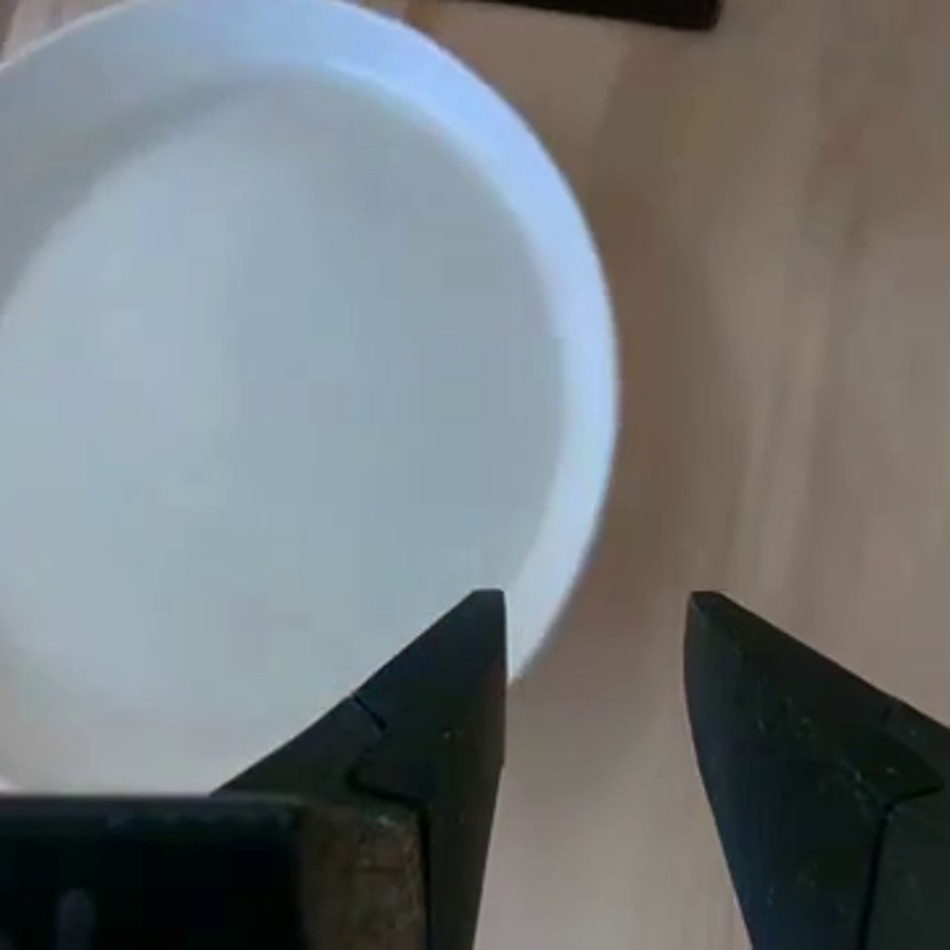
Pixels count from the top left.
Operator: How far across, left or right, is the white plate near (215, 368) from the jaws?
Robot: 0.09 m to the left, approximately.
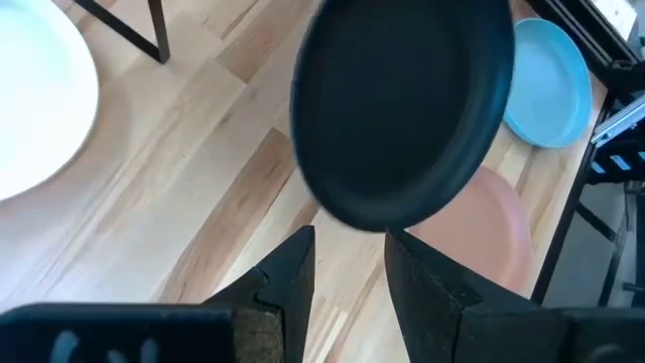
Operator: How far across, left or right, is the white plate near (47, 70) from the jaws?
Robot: 0.24 m to the left, approximately.
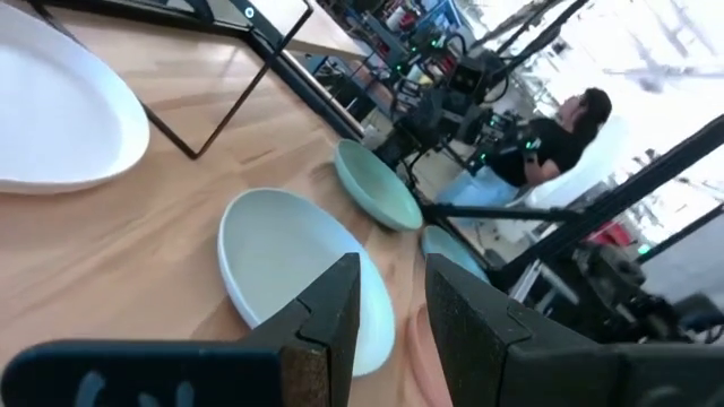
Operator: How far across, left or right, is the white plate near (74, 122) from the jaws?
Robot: 0.24 m to the left, approximately.
